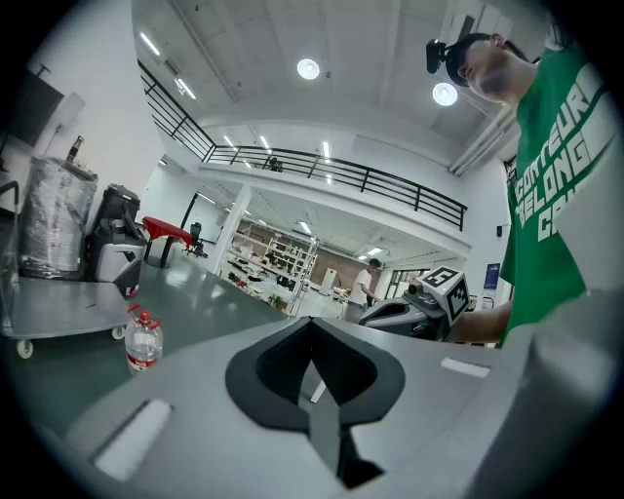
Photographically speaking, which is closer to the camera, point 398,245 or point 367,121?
point 367,121

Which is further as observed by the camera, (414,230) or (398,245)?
(398,245)

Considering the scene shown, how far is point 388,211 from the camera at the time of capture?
2779 millimetres

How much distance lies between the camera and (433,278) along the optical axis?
8.65 inches

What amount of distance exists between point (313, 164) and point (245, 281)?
11.232ft

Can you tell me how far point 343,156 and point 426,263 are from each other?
413.4 cm

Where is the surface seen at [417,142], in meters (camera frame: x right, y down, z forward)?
(2.634, -2.713, 2.680)

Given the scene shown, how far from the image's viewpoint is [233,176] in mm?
3445

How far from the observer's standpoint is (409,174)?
3.442m

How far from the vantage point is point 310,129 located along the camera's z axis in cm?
345.4

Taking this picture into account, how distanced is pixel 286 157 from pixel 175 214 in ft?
14.598

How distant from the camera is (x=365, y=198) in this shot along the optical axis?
9.236 feet

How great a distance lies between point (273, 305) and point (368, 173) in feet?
11.881

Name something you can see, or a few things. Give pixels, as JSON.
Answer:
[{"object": "cart", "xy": [58, 317]}, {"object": "jug", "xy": [142, 341]}]

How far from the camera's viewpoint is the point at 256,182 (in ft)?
10.737

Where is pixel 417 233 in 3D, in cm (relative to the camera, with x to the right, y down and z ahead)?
(230.5, -42.5, 277.7)

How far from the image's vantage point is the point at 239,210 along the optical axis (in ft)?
10.659

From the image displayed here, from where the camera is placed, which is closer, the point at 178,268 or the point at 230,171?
the point at 178,268
